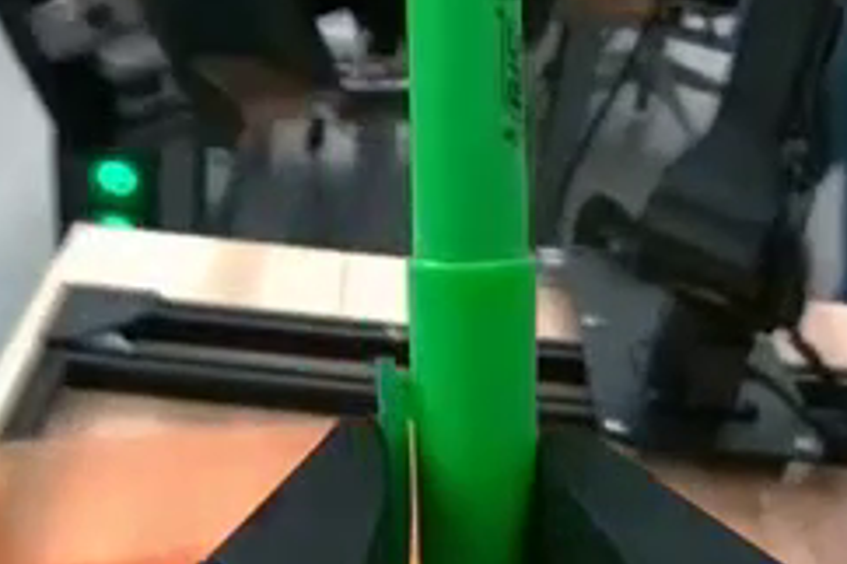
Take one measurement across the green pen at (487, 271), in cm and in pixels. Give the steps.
Actual span ≈ 1.1 cm
Opposite edges: (411, 271), (533, 271)
Span in the image = 533 − 411 = 122 px
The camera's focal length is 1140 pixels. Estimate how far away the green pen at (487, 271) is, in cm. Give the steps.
Distance = focal length × actual span / span in the image = 1140 × 1.1 / 122 = 10.3 cm
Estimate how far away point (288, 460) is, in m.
0.57
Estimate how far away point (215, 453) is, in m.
0.55
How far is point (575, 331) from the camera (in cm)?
71.3
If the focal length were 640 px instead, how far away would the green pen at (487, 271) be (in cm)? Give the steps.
Distance = focal length × actual span / span in the image = 640 × 1.1 / 122 = 5.8 cm
